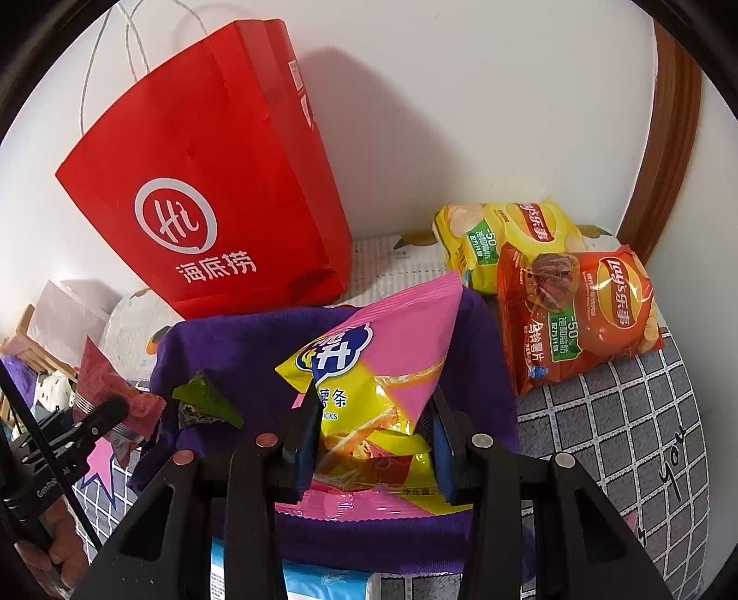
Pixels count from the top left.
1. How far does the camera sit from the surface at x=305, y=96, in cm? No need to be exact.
about 19 centimetres
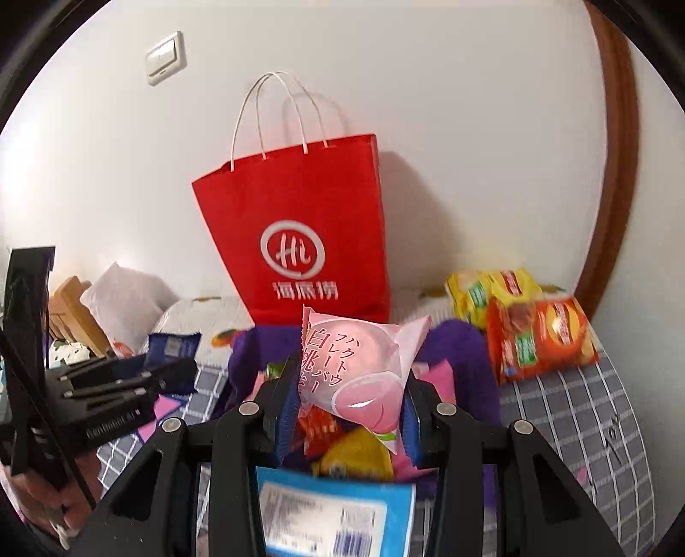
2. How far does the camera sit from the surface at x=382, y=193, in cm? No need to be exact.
about 39 centimetres
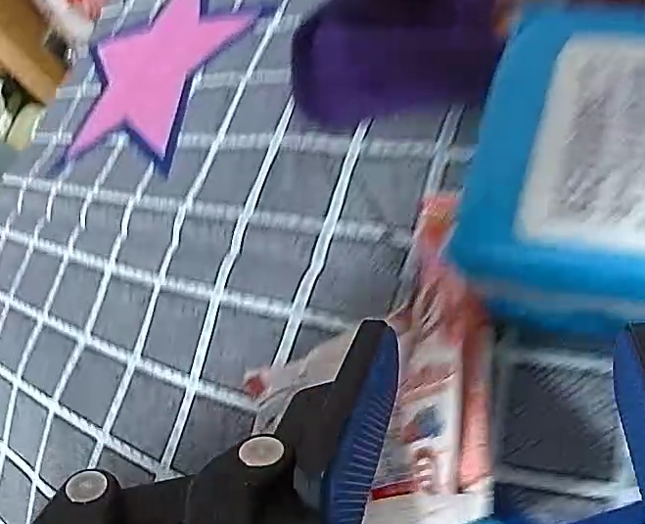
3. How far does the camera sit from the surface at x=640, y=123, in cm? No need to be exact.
about 13 centimetres
